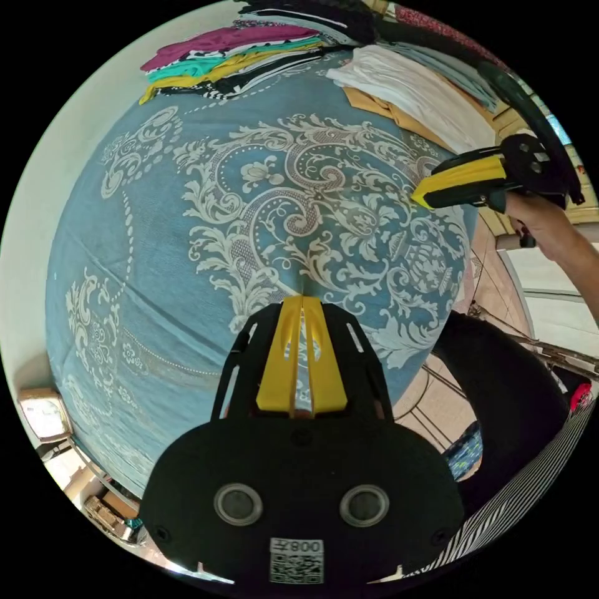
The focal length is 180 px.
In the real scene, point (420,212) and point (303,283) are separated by 21 cm, point to point.
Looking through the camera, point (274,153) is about 20 cm away.
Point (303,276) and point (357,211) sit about 12 cm from each other.
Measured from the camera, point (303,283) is 22 cm away.
